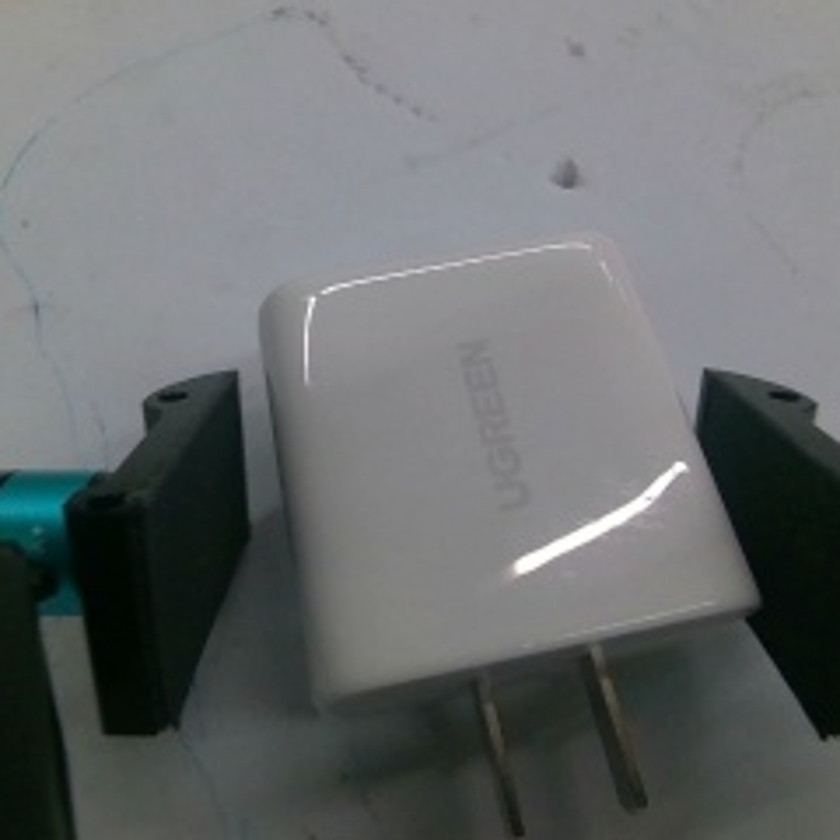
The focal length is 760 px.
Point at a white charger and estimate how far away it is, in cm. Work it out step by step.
Location: (512, 537)
Opposite edges: (301, 574), (720, 506)
Apparent size = sqrt((720 - 301)^2 + (574 - 506)^2) = 424 px
Actual size: about 4.3 cm
Distance from the camera = focal length * actual size / apparent size = 760 * 4.3 / 424 = 7.7 cm
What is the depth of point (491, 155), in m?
0.136
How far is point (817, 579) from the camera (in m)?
0.072
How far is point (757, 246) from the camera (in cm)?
12.7
